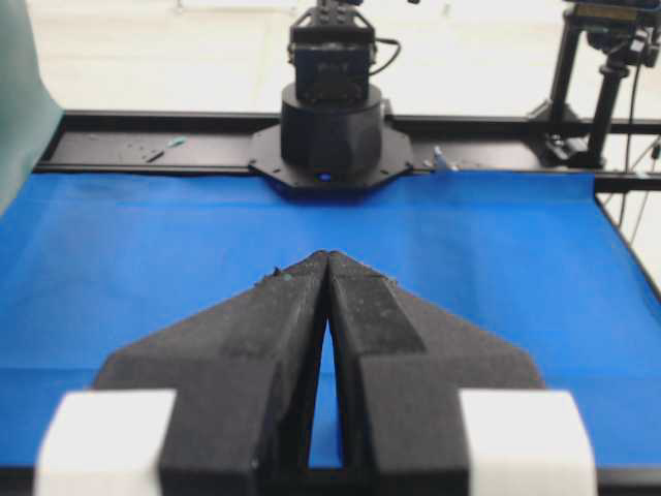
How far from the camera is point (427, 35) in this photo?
304.5 cm

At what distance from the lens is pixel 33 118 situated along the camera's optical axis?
2.779 feet

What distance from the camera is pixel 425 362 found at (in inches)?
3.59

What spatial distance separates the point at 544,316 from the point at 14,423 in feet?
1.462

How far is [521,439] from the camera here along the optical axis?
0.074m

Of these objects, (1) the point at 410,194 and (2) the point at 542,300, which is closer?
(2) the point at 542,300

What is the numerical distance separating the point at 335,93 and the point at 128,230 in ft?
0.904

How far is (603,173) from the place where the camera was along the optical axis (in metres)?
0.787

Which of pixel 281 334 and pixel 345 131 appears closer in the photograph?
pixel 281 334

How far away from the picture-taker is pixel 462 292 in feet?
2.034

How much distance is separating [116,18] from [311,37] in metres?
3.038

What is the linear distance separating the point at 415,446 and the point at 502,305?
21.30 inches

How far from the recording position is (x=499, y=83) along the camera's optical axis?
2.530 m

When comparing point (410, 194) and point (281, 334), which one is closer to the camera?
point (281, 334)

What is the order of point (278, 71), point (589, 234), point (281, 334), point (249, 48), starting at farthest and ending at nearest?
point (249, 48) → point (278, 71) → point (589, 234) → point (281, 334)

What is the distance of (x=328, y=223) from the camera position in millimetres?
716

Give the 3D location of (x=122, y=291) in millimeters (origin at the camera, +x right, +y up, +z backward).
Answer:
(-184, -45, -615)

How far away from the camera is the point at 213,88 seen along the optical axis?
2.592 m

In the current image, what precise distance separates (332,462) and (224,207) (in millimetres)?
366

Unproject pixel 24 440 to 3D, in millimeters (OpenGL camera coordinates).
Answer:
(-210, -140, -466)

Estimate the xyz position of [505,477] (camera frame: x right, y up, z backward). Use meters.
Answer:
(0.021, -0.026, -0.074)

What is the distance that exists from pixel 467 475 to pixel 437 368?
0.017m

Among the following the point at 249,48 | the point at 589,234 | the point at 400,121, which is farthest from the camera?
the point at 249,48
